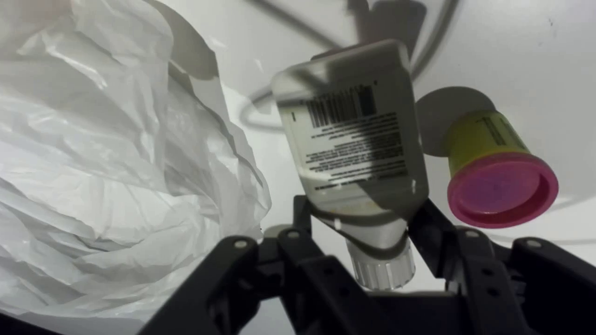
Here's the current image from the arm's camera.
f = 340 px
**Question:** What's the camera's distance to pixel (491, 58) (inches)? Leave out the unit.
**Answer:** 7.4

**Question:** What's the camera's distance to the barcode-labelled bottle at pixel (349, 134) (inches)? Leave out the unit.
**Answer:** 5.9

**Question:** What's the camera's distance to pixel (274, 243) (inches)? Leave out the unit.
**Answer:** 5.0

**Question:** What's the camera's distance to pixel (96, 103) (inches)? Leave out the unit.
**Answer:** 9.3

**Question:** What's the camera's distance to pixel (431, 141) (inches)? Leave out the unit.
**Answer:** 9.0

